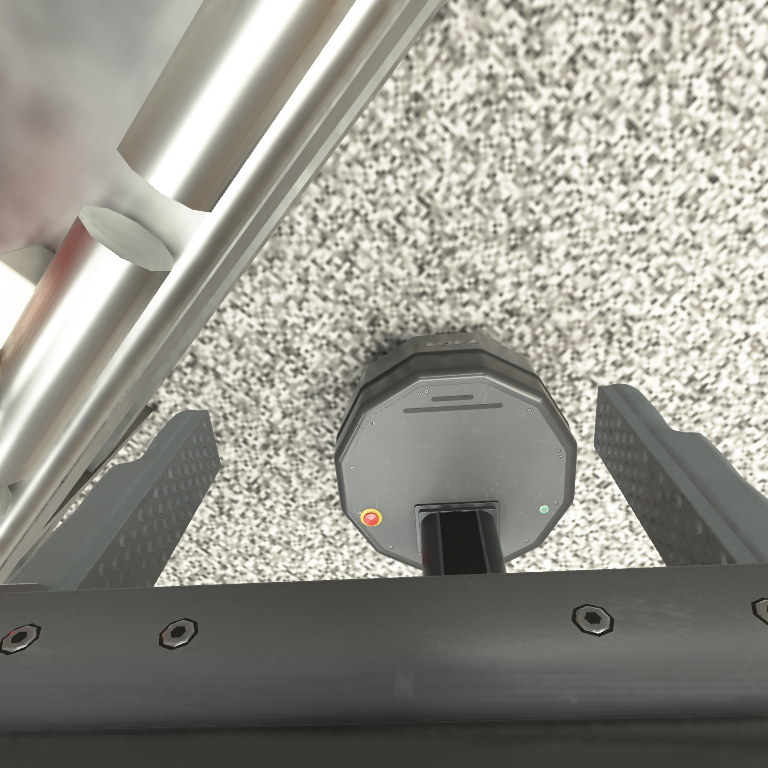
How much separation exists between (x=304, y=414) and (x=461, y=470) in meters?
0.46

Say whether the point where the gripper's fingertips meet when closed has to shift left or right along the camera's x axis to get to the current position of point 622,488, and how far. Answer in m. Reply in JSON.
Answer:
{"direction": "right", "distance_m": 0.055}

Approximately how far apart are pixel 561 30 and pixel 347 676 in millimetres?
1275

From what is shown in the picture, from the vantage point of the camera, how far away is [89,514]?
0.12 metres

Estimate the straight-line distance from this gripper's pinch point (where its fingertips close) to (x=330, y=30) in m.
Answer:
0.26

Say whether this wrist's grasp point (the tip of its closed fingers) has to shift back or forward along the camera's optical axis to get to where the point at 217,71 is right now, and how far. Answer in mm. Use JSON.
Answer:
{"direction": "forward", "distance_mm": 139}

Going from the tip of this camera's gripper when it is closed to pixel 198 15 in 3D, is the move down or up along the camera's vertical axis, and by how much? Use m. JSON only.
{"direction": "up", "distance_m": 0.212}

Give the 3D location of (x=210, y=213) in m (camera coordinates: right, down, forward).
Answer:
(-0.124, -0.122, 0.398)

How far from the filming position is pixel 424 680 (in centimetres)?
6.0

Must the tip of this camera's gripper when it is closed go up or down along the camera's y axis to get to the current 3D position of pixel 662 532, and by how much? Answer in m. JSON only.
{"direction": "down", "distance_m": 0.018}

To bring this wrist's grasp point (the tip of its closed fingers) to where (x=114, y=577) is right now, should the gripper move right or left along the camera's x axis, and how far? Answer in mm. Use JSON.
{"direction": "left", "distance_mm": 58}

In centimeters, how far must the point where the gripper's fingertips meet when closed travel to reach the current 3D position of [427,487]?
104.5

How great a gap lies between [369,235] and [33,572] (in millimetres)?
1188

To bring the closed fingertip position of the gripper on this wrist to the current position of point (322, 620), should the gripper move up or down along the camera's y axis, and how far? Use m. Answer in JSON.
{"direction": "down", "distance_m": 0.017}

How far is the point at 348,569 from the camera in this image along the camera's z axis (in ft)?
5.30

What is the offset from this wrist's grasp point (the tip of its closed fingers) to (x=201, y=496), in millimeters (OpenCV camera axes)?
(-55, 18, -10)

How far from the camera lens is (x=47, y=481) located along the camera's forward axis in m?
0.50

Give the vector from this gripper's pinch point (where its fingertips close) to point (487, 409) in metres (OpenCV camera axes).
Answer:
(0.200, 0.038, 0.942)

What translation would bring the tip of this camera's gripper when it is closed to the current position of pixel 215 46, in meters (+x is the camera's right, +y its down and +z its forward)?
(-0.095, -0.193, 0.134)

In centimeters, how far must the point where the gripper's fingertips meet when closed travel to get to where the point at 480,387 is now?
94.2
